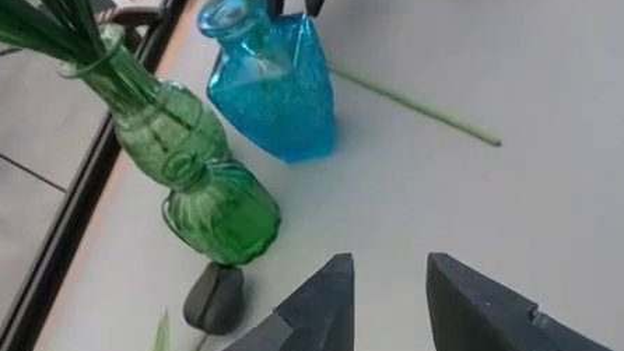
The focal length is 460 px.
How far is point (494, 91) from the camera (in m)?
0.340
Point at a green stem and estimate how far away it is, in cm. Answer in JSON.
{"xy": [367, 84], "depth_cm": 38.9}
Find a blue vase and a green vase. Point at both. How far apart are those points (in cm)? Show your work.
Blue vase: pixel (270, 95), depth ≈ 30.0 cm
Green vase: pixel (221, 213), depth ≈ 29.8 cm
Gap across the image ≈ 8.4 cm
Depth gap = 30.0 - 29.8 = 0.2 cm
Total distance = √(gap across the image² + depth gap²) = √(8.4² + 0.2²) = 8.4 cm
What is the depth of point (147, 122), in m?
0.323
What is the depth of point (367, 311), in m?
0.278
